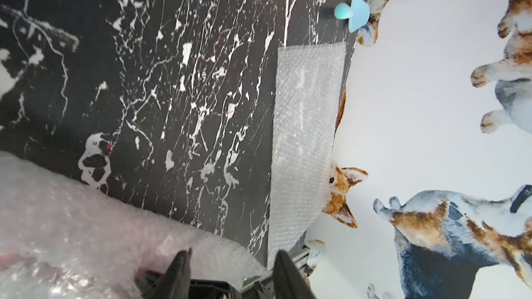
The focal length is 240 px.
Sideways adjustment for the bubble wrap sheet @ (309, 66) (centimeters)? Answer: Right: 13.7 centimeters.
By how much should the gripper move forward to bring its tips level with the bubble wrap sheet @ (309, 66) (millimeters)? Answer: 370 millimeters.
